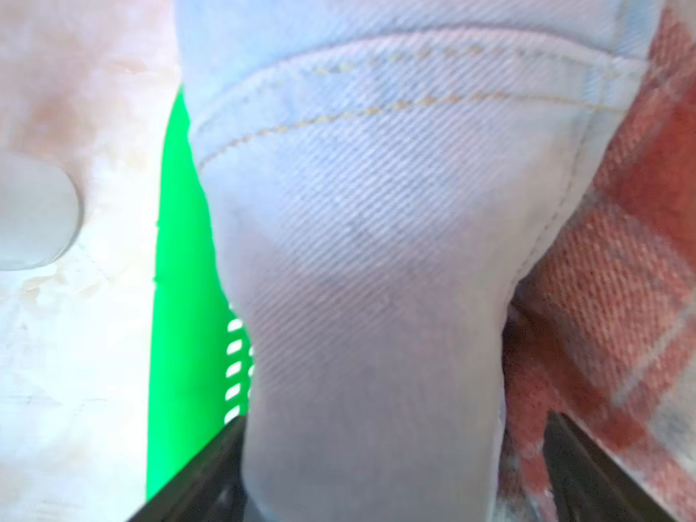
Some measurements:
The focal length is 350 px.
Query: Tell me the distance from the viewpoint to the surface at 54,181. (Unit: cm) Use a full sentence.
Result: From the lens, the surface at 54,181 is about 22.7 cm away.
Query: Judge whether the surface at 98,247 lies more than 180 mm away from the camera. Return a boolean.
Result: true
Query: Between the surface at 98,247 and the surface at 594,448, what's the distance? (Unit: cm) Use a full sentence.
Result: As the crow flies, the surface at 98,247 to the surface at 594,448 is 27.4 cm.
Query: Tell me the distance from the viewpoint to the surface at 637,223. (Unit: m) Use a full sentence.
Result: Relative to the camera, the surface at 637,223 sits at a depth of 0.090 m.
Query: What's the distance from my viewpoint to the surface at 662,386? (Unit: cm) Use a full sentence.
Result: The distance between the lens and the surface at 662,386 is 9.2 cm.
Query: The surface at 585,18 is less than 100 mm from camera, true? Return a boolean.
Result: true
